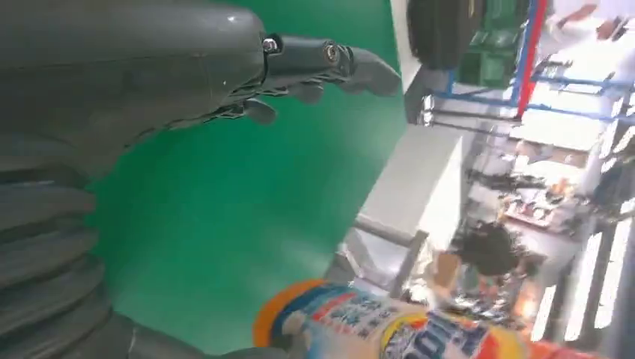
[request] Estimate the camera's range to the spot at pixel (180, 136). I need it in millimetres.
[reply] 323 mm
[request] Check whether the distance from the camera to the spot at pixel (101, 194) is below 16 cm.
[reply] No
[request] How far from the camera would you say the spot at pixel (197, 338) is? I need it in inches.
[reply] 16.2 in
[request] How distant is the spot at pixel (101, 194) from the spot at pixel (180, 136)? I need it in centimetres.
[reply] 8.9 cm
